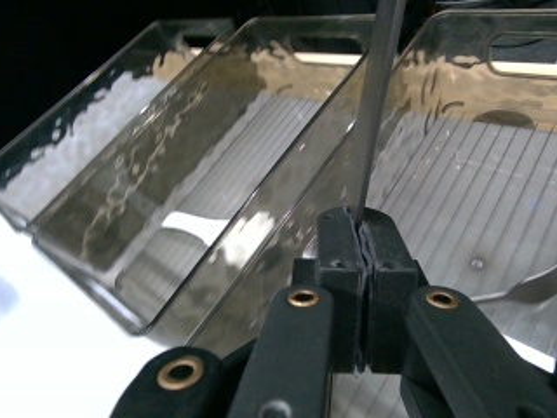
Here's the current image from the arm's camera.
So which is further, the point at column 108, row 357 or the fork near column 545, row 277?
[A] the fork near column 545, row 277
[B] the point at column 108, row 357
Answer:
B
Depth of the point at column 234, row 248 from the viewer?
[A] 45 cm
[B] 21 cm
Answer:
B
In this picture, how far from the camera is the point at column 13, row 39?
[A] 109 cm
[B] 64 cm
Answer:
B
Which is further off, the point at column 442, row 314 or the point at column 206, row 56?
[A] the point at column 442, row 314
[B] the point at column 206, row 56
Answer:
B
Find the depth of the point at column 375, row 242.
[A] 9 cm
[B] 15 cm
[C] 25 cm
Answer:
A
Can you tell how far the point at column 7, row 352 is from the camera?
[A] 34 cm
[B] 52 cm
Answer:
A
Measure the point at column 206, row 56 to the fork near column 545, row 277, straight line.
[A] 272 cm
[B] 32 cm
[C] 133 cm
[D] 65 cm
Answer:
B
Quick check: how far is the point at column 375, row 242 from the point at column 13, row 39?
[A] 76 cm
[B] 43 cm
[C] 24 cm
Answer:
A
